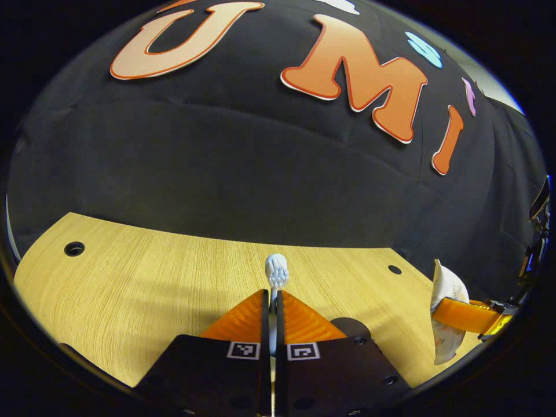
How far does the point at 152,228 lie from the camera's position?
1.178 feet

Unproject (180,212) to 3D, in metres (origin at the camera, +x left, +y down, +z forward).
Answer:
(0.211, 0.008, 0.361)

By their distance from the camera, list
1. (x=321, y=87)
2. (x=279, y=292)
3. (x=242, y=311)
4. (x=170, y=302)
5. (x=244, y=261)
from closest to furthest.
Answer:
(x=242, y=311) → (x=279, y=292) → (x=170, y=302) → (x=321, y=87) → (x=244, y=261)

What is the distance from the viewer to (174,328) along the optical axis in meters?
0.175

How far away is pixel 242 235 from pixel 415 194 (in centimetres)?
56.2

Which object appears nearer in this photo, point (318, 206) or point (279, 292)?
point (279, 292)

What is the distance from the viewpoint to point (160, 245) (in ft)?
1.079

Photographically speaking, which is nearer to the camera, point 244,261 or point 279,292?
point 279,292

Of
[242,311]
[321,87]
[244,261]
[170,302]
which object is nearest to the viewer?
[242,311]

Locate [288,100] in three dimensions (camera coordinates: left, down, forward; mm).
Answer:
(-22, -234, 298)

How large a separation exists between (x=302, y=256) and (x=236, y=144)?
33.8 centimetres

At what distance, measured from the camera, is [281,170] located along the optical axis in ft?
1.229

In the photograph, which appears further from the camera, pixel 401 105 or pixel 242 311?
pixel 401 105

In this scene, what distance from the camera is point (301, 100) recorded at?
301 mm

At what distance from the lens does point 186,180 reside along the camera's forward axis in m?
0.332

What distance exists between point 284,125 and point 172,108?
0.220 meters

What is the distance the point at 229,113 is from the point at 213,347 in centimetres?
36.2

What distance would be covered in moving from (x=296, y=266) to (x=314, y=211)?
6.21 inches

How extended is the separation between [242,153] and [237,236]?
218 mm

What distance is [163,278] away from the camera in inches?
10.10

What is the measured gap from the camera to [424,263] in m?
0.665

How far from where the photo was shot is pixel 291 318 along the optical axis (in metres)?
0.098

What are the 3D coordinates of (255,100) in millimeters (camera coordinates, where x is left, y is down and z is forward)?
(39, -228, 288)
